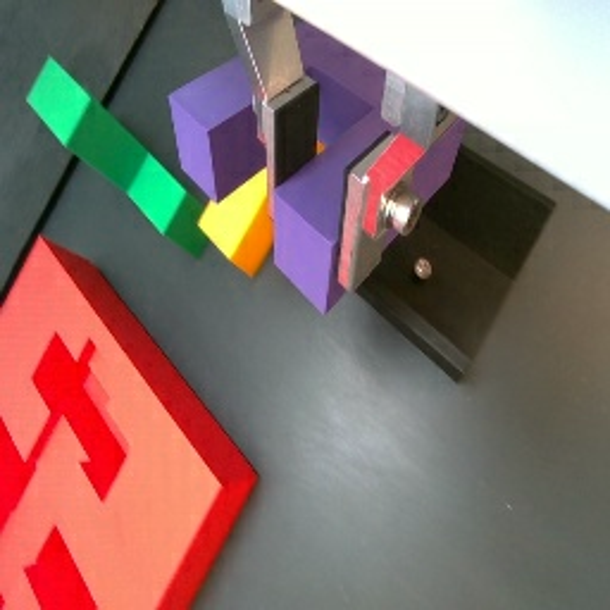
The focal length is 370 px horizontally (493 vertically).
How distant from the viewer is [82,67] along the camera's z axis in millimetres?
373

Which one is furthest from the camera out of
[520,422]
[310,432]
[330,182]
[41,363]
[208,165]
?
[41,363]

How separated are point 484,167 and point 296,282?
129 mm

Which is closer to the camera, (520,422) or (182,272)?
(520,422)

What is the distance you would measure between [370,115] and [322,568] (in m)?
0.207

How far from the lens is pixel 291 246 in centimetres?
15.7

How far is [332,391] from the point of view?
0.259 meters

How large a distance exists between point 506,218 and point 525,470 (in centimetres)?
11.0

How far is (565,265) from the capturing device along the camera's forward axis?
0.224 m

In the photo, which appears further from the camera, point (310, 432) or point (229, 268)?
point (229, 268)

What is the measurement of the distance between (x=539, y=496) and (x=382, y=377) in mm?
101

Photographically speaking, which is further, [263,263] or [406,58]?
[263,263]

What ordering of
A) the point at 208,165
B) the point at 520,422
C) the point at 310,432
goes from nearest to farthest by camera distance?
the point at 208,165 < the point at 520,422 < the point at 310,432

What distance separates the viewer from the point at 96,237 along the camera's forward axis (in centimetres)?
36.4

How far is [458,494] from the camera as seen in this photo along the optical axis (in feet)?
0.729

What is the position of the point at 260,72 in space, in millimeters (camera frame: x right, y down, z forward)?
(-13, -63, 132)

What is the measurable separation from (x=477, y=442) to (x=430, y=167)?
5.07 inches

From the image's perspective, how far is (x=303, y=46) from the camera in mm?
212

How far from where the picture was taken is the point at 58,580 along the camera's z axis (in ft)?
0.871

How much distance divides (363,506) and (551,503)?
0.347 feet

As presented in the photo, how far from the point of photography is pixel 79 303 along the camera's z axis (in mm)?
280

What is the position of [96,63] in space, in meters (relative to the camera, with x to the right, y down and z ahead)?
(-0.205, -0.187, 0.376)

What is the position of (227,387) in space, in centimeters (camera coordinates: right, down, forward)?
(-5.4, 4.6, 28.7)
